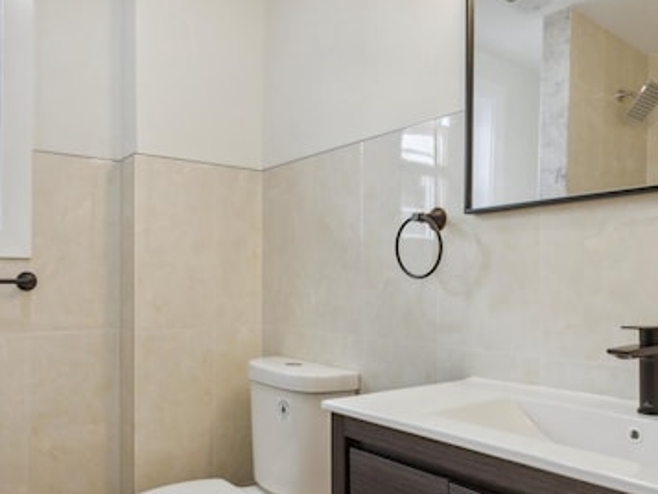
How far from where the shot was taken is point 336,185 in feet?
6.10

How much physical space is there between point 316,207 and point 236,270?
44 cm

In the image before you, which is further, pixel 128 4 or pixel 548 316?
pixel 128 4

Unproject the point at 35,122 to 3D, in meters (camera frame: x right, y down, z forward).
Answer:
(-0.98, -0.41, 1.89)

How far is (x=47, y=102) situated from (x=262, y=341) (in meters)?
1.14

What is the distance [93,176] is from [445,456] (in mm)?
1598

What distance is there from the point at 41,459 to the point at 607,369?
1735 mm

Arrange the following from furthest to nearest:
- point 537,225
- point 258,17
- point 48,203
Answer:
point 258,17
point 48,203
point 537,225

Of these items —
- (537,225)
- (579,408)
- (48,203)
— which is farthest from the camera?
(48,203)

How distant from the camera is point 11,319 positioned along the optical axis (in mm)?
1804

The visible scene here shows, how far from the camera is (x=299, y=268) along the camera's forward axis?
2.01 meters

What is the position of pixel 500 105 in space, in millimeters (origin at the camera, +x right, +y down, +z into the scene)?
(415, -338, 1399)

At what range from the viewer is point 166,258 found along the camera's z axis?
196 centimetres

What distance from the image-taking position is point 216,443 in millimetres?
2035

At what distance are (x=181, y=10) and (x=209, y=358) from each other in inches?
49.7

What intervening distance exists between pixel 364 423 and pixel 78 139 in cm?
148

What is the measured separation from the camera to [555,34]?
134 centimetres

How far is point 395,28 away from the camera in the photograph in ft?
5.58

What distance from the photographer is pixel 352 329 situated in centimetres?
176

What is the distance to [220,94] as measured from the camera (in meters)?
2.15

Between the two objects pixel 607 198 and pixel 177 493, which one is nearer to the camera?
pixel 607 198

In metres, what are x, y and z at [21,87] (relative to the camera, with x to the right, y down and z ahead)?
(-1.00, -0.51, 1.85)

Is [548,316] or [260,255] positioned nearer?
[548,316]
